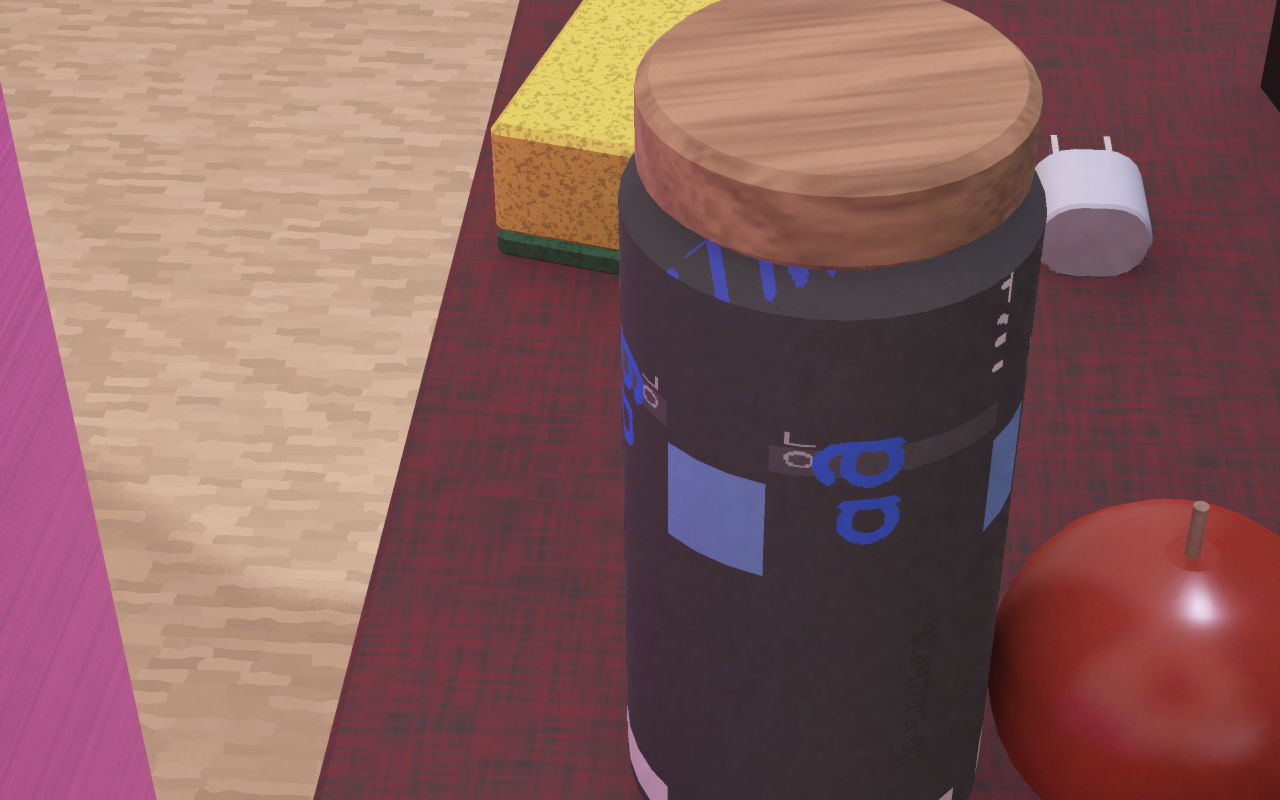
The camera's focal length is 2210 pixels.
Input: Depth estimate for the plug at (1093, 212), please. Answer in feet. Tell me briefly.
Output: The plug at (1093, 212) sits 1.6 ft from the camera.
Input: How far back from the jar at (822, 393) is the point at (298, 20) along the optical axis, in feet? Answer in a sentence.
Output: From the camera, the point at (298, 20) is more distant than the jar at (822, 393) by 6.8 ft.
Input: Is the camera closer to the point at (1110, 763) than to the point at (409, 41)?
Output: yep
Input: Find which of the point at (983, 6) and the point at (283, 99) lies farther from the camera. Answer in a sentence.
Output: Of the point at (983, 6) and the point at (283, 99), the more distant from the viewpoint is the point at (283, 99).
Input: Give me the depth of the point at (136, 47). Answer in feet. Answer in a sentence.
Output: From the lens, the point at (136, 47) is about 7.7 ft away.
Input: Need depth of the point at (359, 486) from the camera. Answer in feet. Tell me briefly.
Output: The point at (359, 486) sits 5.9 ft from the camera.
